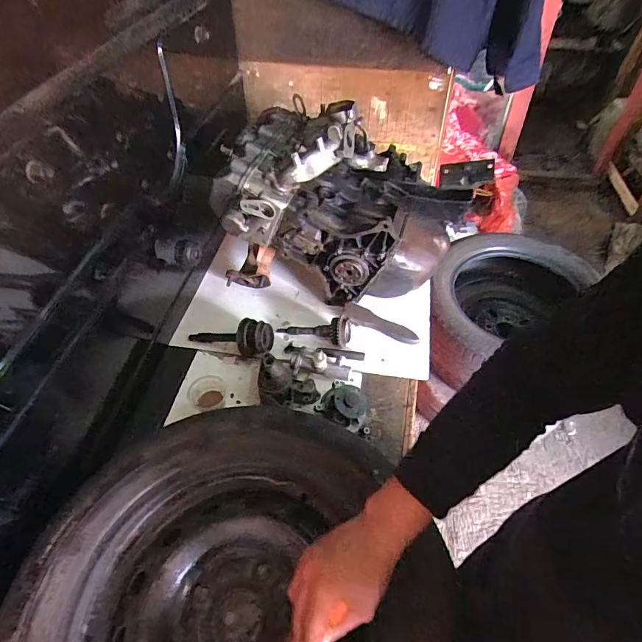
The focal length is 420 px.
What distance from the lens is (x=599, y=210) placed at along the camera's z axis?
2041 millimetres

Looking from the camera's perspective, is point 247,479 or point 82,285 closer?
point 247,479

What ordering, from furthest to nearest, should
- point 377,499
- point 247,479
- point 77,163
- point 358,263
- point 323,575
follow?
point 77,163, point 358,263, point 247,479, point 377,499, point 323,575

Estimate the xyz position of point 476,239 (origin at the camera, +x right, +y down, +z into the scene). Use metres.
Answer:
(0.489, -0.256, 1.334)

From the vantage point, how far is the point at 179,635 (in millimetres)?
519

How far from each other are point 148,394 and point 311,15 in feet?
2.796

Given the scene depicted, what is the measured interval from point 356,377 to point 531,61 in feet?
2.490

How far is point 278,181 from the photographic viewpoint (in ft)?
2.684

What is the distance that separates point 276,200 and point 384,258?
0.238 meters

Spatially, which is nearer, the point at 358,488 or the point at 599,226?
the point at 358,488

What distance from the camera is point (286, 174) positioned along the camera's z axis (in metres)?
0.803

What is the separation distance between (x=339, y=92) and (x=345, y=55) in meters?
0.100

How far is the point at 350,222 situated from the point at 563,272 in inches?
35.50

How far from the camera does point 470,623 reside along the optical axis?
1.487 ft

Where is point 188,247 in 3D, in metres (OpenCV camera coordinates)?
(-0.287, -0.158, 0.918)

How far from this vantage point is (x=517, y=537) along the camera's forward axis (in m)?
0.468

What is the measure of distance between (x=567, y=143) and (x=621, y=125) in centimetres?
44.8

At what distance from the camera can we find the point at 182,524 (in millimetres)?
586

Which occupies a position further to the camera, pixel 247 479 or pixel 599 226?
pixel 599 226

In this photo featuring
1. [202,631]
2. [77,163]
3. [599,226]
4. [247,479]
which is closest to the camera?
[202,631]

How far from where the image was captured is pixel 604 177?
2086 millimetres

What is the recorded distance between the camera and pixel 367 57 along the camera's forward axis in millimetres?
1021

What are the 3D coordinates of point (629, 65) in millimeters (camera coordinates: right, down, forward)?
(1523, -1265, 2098)
